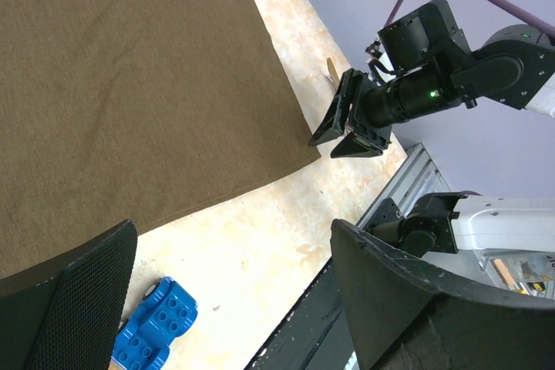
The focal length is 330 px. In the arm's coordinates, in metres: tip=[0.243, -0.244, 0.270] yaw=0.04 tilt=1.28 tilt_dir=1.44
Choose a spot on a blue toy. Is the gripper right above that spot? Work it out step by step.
Blue toy: pixel (163, 317)
Going straight down, the gripper lands at: (117, 277)
Offset right in the picture ~ 0.043 m
Offset up in the picture ~ -0.041 m
Picture right, in the arm's axes = (cos(yaw), sin(yaw)) = (cos(0.04), sin(0.04)) = (0.999, 0.040)
Picture up, in the arm's axes = (-sin(yaw), cos(yaw)) = (-0.040, 0.999)
Move = offset right * picture right + offset up * picture up = 0.043 * (0.999, 0.040) + (-0.041) * (-0.040, 0.999) = (0.045, -0.039) m
Goal = tip + move = (0.243, -0.244) + (0.045, -0.039) = (0.288, -0.283) m
Distance to move = sqrt(0.045**2 + (-0.039)**2) = 0.060 m
Lined up (within 0.02 m)? 0.060 >= 0.02, so no
